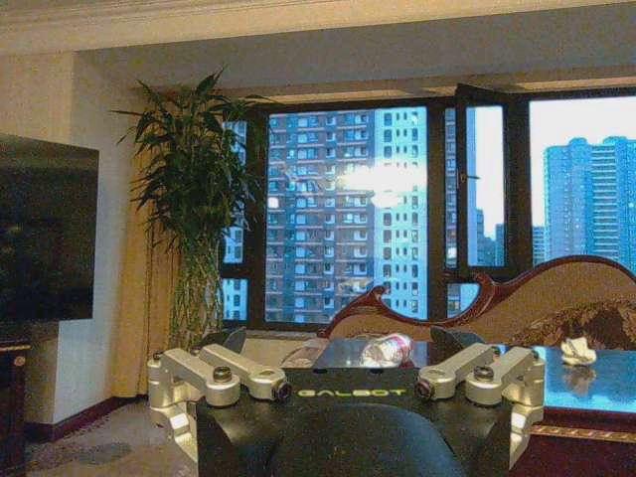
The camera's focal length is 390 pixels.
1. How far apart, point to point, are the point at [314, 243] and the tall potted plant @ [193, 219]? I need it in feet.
3.1 ft
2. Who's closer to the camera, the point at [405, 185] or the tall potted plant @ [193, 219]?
the tall potted plant @ [193, 219]
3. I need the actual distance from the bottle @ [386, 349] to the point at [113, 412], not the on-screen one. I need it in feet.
6.8 ft
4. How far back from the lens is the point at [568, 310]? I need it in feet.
5.7 ft
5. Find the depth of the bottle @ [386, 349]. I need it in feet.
2.8 ft
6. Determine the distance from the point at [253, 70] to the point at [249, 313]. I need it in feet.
5.0 ft
